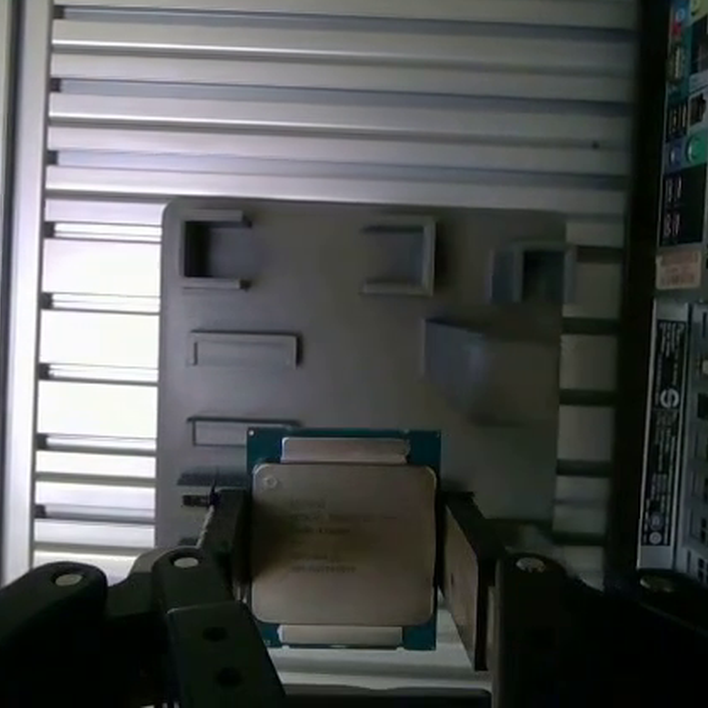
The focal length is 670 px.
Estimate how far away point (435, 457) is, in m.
0.161
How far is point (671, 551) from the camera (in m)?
0.347
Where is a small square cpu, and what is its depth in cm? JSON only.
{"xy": [343, 501], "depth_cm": 15.5}
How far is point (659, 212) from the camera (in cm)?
34.3
